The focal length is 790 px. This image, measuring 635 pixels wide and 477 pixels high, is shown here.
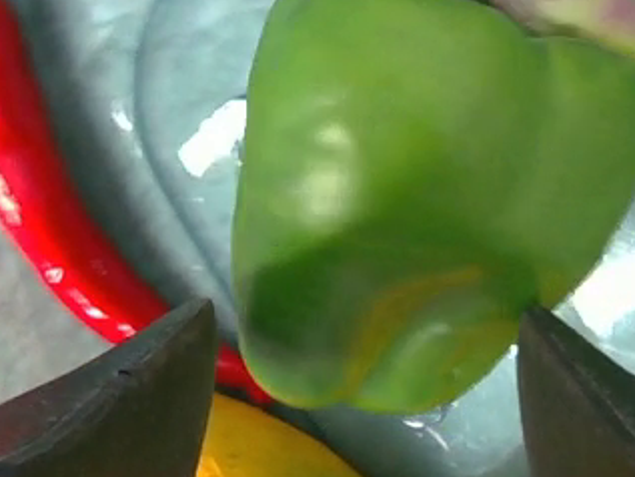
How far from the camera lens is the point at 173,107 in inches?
9.39

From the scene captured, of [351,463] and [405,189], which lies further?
[351,463]

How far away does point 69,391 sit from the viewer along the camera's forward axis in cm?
10.3

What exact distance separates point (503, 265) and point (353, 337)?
0.096 ft

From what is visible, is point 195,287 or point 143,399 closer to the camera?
point 143,399

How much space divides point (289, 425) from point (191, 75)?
0.356 ft

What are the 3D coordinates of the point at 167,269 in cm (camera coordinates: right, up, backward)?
(-4.8, -1.0, -26.1)

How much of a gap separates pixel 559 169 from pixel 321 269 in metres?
0.044

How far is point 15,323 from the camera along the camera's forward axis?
0.305 metres

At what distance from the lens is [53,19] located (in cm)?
24.8

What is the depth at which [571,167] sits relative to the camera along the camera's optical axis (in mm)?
131

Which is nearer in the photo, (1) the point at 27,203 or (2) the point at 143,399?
(2) the point at 143,399

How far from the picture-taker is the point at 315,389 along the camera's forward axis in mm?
141

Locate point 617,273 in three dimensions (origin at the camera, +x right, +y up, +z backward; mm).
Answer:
(77, -9, -194)

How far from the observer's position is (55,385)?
10.6 cm

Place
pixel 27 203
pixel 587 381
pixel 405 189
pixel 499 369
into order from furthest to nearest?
pixel 27 203, pixel 499 369, pixel 405 189, pixel 587 381

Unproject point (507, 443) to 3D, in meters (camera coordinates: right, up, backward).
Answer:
(0.056, -0.060, -0.227)

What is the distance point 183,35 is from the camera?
0.228m

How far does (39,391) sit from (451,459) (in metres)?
0.161

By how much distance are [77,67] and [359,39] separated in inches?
6.01

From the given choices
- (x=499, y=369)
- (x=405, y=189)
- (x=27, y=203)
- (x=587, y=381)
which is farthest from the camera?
(x=27, y=203)

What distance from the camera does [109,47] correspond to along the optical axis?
0.242 m

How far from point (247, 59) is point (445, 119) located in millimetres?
112
